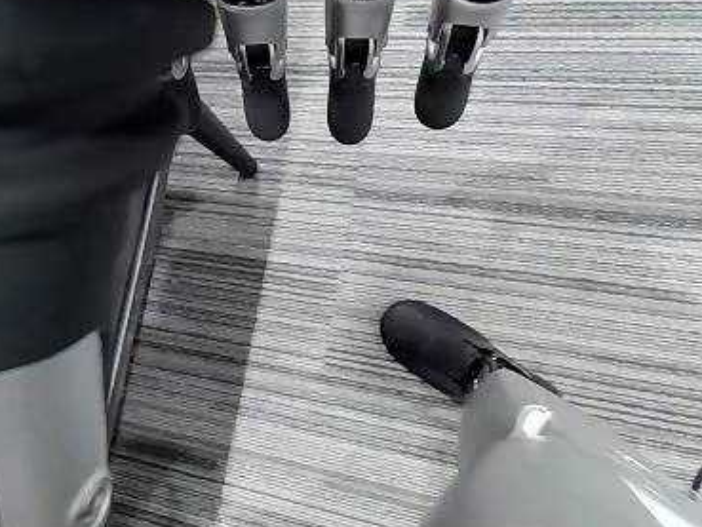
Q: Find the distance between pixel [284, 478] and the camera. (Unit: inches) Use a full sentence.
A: Pixel [284, 478] appears at a camera distance of 23.9 in.
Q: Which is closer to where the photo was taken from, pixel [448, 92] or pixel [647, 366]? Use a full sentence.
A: Comparing pixel [448, 92] with pixel [647, 366], the nearer to the camera is pixel [448, 92].
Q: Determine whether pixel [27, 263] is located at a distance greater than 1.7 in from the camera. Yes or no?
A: Yes.
